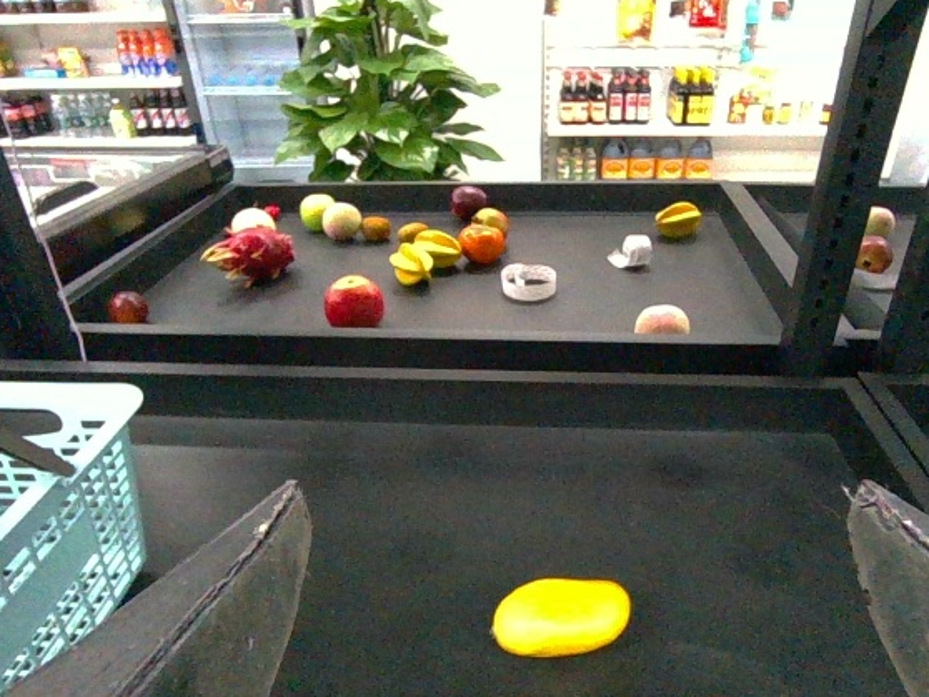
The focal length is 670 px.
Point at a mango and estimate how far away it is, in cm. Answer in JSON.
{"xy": [551, 616], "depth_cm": 56.0}
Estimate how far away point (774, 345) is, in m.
0.878
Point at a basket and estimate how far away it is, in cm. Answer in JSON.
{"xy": [60, 539], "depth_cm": 48.8}
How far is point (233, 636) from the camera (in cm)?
7.8
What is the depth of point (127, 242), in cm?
122.8
